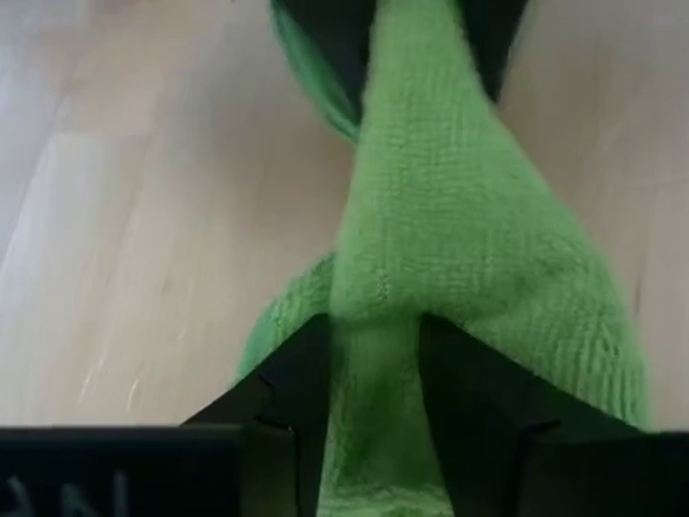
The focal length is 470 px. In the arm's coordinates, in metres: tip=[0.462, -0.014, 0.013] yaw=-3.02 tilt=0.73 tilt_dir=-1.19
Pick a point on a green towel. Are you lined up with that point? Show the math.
Green towel: pixel (442, 244)
Spot straight below the gripper: (374, 344)
Gap right in the image ≈ 0.017 m
Gap up in the image ≈ 0.019 m
Image right, in the arm's axes = (cos(yaw), sin(yaw)) = (cos(-3.02), sin(-3.02)) = (-0.993, -0.121)
Image up, in the arm's axes = (-sin(yaw), cos(yaw)) = (0.121, -0.993)
Move = gap right × image right + gap up × image up = 0.017 × (-0.993, -0.121) + 0.019 × (0.121, -0.993) = (-0.015, -0.021) m
Target = tip + move = (0.462, -0.014) + (-0.015, -0.021) = (0.447, -0.035) m
Distance to move = √((-0.015)² + (-0.021)²) = 0.026 m
Lined up (within 0.02 m)? 0.026 ≥ 0.02, so no
